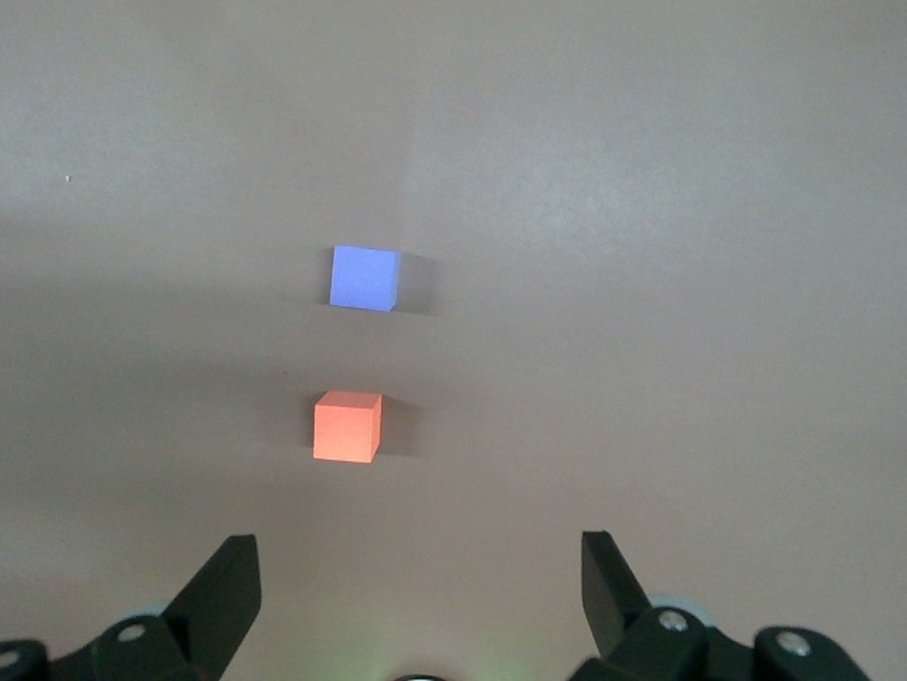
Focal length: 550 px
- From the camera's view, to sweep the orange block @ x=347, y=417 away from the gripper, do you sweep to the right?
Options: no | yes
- no
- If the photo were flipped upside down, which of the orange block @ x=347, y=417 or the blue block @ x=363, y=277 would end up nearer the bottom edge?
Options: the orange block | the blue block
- the blue block
